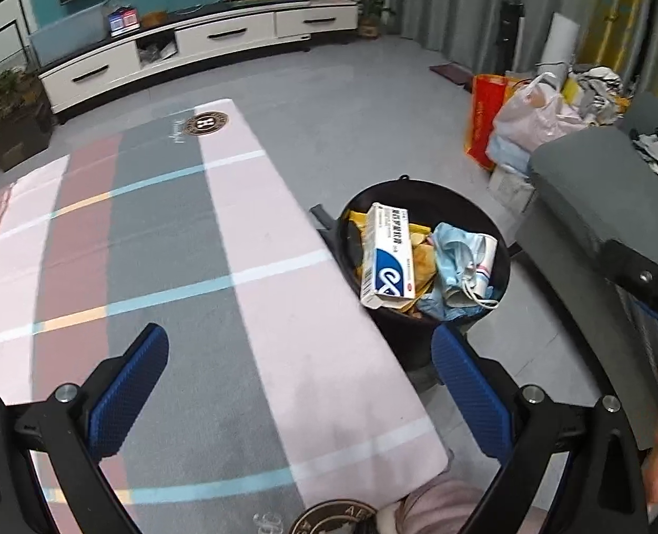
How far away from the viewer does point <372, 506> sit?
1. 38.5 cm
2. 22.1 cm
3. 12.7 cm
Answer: 2
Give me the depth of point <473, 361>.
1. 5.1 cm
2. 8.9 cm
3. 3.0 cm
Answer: 2
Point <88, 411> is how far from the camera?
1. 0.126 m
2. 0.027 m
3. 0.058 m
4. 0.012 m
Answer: 3
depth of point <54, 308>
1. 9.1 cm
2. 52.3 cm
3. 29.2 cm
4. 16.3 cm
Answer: 3
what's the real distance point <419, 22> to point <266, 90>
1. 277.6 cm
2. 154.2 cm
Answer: 2
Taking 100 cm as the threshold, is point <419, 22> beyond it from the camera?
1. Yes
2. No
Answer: 1
